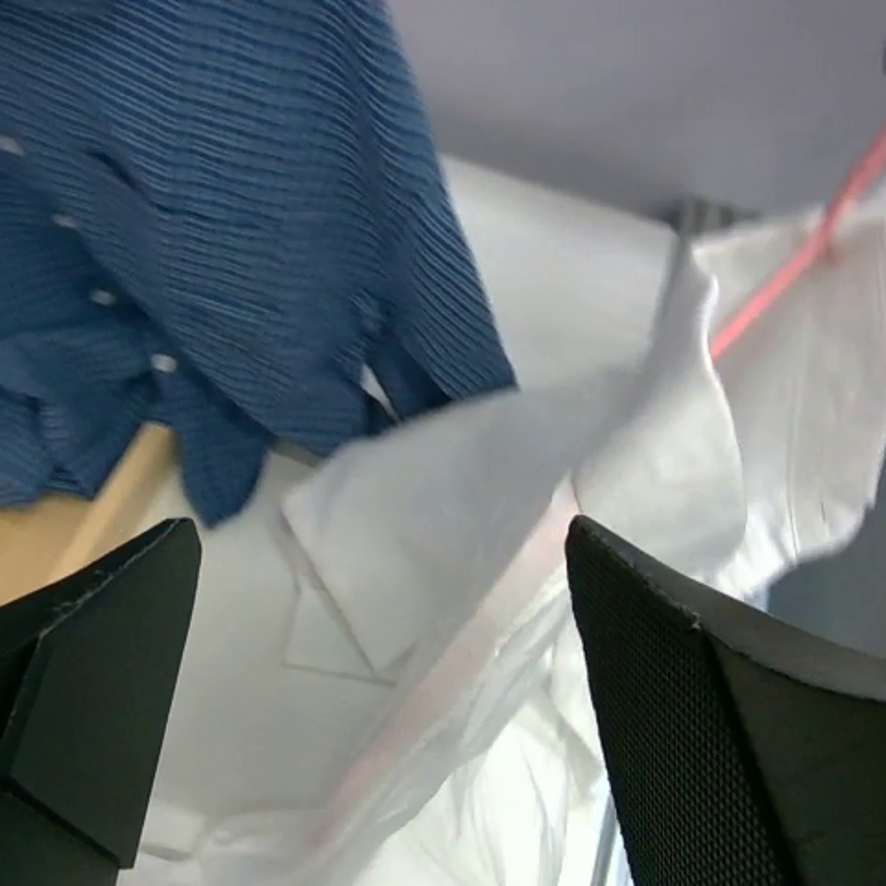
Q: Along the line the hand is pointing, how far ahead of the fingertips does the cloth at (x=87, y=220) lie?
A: 31.4 centimetres
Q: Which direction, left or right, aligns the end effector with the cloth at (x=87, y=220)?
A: left
